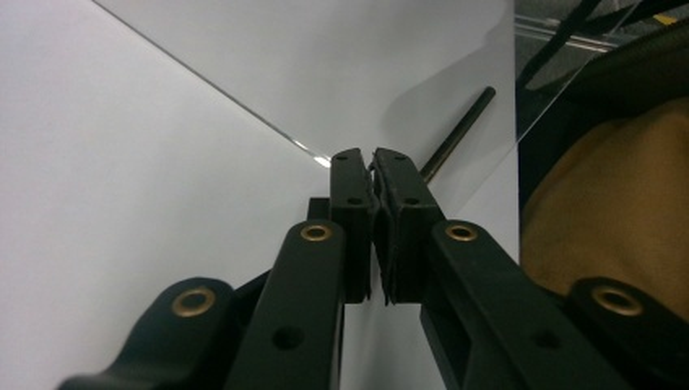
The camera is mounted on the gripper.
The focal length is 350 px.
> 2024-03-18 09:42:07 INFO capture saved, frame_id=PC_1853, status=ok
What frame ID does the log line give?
PC_1853
> need distance pixel <465, 23> to the rod near <460, 134>
6.5 cm.
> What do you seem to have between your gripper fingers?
I seem to be holding the corner of a thin, see-through sheet.
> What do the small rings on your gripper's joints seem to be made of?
They seem to be made of a brass-coloured metal.
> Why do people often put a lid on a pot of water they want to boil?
The lid keeps heat in, so the water boils sooner.
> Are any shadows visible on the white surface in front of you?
Yes
> Tell me the distance from the camera to the rod near <460, 134>.
13.8 cm.
> Out of pixel <645, 225> and pixel <325, 184>, which one is the farther away?
Pixel <645, 225>.
